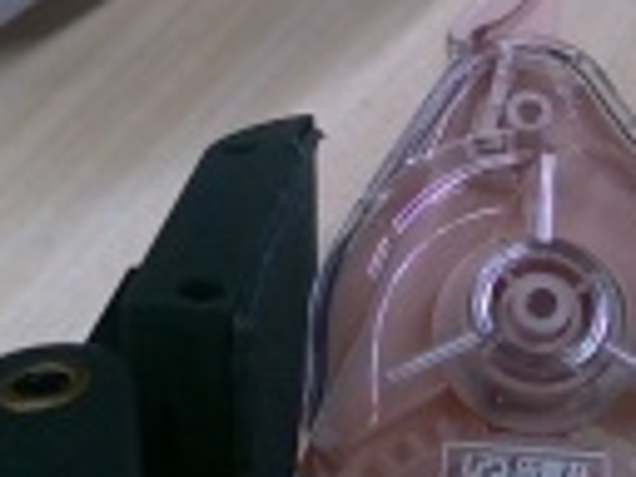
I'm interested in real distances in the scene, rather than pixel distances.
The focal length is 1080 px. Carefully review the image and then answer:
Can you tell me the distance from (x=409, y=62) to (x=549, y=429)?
0.095m

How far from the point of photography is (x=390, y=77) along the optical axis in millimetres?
169

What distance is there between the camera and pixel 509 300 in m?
0.089

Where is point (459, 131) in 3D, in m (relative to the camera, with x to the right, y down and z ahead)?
(0.013, -0.010, 0.099)

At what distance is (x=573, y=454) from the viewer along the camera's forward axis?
8.4 cm

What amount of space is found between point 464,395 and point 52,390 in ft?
0.107

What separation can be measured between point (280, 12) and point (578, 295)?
0.101m

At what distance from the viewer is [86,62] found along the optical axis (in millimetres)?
175

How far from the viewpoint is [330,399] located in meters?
0.092

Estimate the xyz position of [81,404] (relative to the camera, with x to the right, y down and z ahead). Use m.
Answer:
(-0.014, 0.010, 0.070)

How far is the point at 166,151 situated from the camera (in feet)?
0.546

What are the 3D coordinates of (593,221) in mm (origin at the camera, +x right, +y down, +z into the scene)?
(24, -2, 93)

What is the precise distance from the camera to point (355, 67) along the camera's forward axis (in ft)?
0.559

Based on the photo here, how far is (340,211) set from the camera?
0.520 ft

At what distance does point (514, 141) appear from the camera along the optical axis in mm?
97
